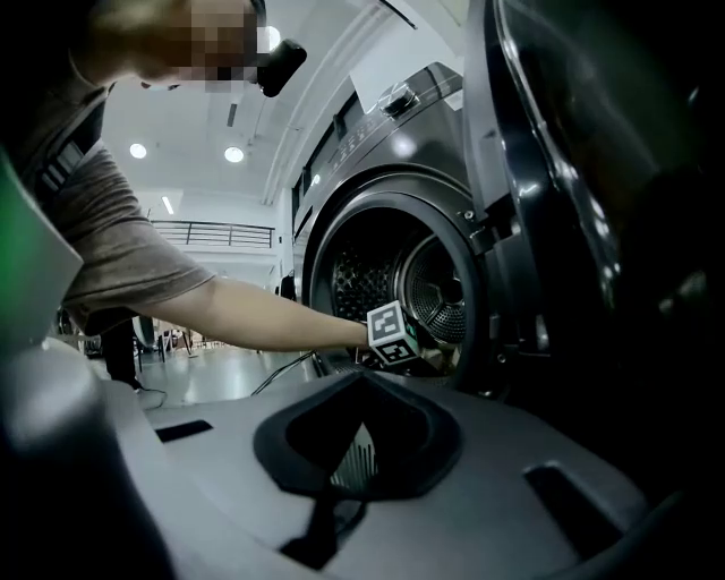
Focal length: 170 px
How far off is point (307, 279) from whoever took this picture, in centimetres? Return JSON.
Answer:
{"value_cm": 45.1}
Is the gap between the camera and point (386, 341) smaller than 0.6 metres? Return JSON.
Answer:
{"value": true}
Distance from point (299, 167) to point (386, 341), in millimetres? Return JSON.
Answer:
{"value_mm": 5356}
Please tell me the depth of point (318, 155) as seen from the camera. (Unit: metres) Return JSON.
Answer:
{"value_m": 3.581}
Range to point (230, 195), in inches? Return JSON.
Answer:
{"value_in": 172.0}
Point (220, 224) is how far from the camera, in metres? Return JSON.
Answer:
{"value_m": 4.095}
